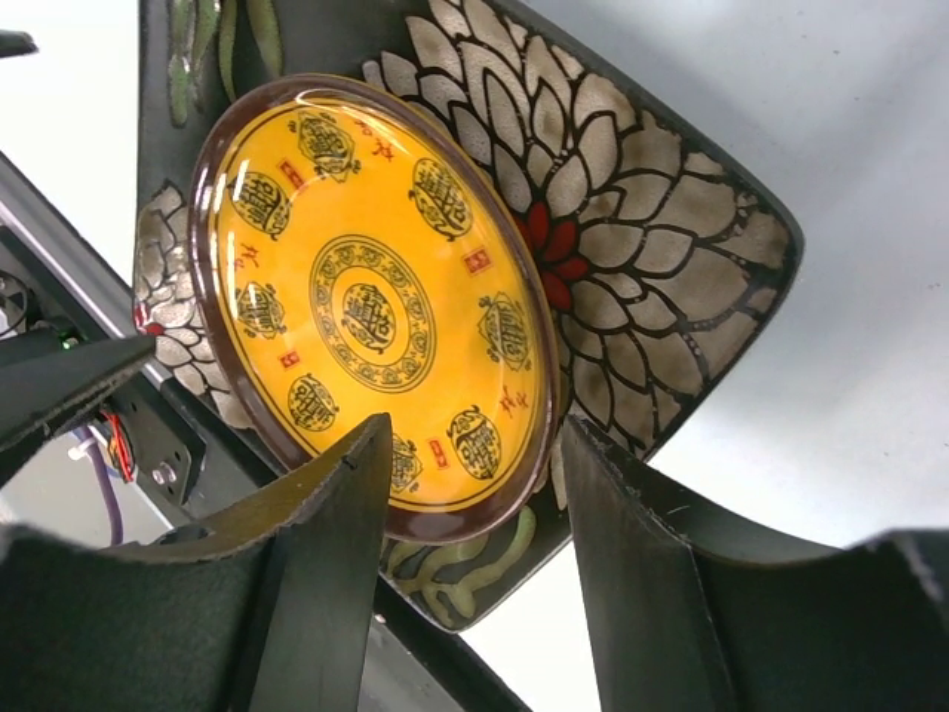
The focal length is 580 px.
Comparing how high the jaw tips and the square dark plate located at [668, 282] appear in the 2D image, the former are lower.
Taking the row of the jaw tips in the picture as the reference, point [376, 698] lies below it.
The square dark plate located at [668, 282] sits 2in from the gripper's fingertips.
